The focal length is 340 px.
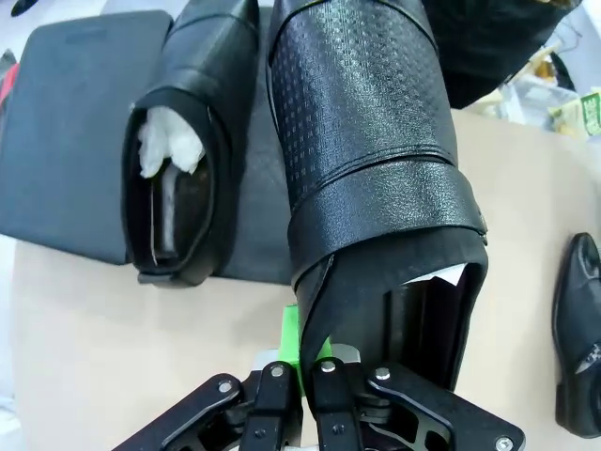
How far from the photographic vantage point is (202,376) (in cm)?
32.9

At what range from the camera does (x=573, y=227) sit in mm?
371

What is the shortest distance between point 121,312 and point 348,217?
334 millimetres

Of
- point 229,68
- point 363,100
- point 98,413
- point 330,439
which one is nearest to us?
point 330,439

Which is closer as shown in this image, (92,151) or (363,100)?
(363,100)

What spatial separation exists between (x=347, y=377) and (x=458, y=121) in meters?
0.389

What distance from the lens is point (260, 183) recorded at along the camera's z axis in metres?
0.285

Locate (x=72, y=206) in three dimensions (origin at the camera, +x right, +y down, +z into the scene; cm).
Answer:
(-22.7, -2.5, 28.4)

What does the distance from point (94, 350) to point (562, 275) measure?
0.586 meters

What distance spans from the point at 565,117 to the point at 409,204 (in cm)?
184.9

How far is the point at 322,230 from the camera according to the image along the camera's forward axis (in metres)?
0.103

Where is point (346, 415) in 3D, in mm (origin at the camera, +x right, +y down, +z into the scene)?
(11, 48, 79)

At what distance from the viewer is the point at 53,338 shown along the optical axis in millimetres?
325

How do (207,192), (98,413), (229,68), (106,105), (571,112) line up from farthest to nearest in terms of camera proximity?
(571,112), (98,413), (106,105), (207,192), (229,68)

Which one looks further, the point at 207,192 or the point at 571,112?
the point at 571,112

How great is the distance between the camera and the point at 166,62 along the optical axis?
21.4 centimetres

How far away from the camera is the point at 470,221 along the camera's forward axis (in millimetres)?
95

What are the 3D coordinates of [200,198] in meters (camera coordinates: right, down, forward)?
(-0.078, -0.025, 0.252)

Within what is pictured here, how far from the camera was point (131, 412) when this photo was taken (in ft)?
1.037

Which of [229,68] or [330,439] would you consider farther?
[229,68]

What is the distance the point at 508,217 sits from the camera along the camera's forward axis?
36.9 centimetres

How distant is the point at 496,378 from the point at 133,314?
0.425 metres

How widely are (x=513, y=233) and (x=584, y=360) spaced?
18.8cm
